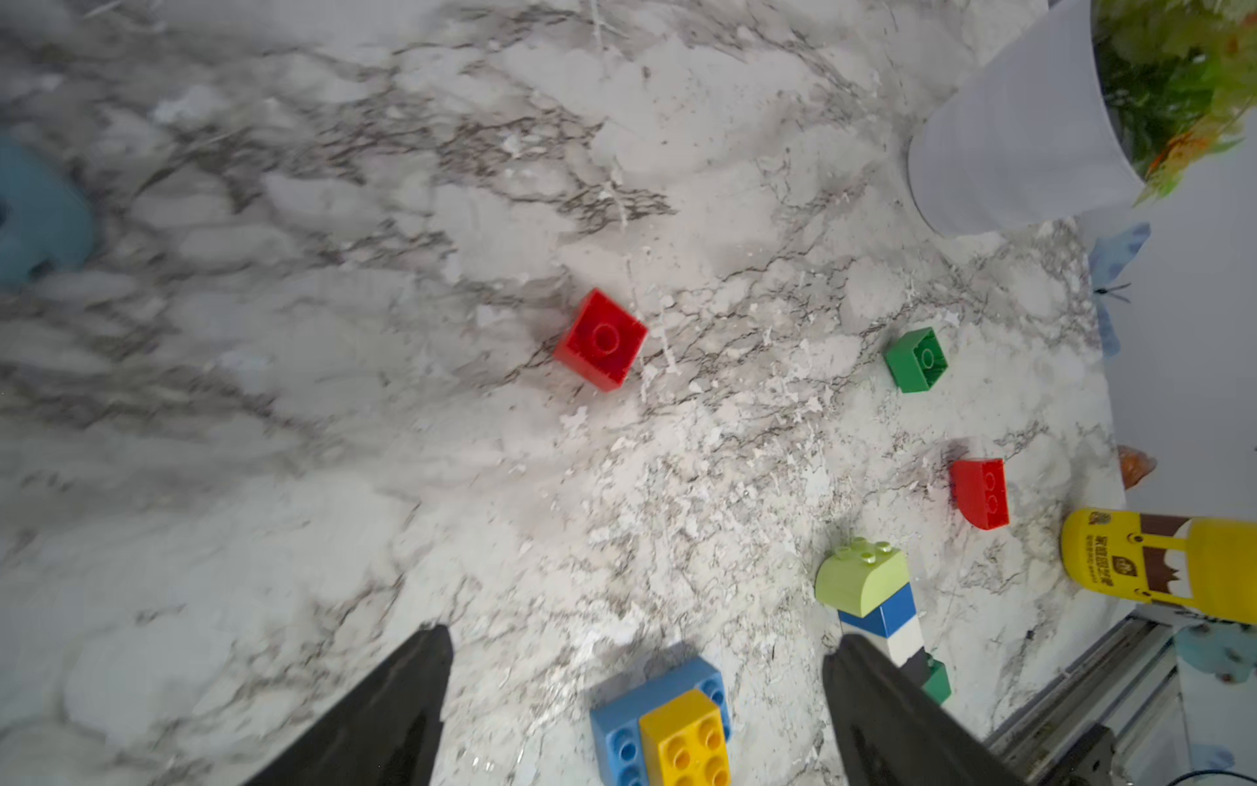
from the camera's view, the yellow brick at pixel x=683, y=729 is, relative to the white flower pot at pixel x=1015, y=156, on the left.
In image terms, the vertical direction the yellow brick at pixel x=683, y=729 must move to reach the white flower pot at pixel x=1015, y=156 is up.
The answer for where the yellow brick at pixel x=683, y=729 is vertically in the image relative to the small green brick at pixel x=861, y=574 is down.
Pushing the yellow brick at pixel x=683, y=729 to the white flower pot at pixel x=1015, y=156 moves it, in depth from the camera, farther
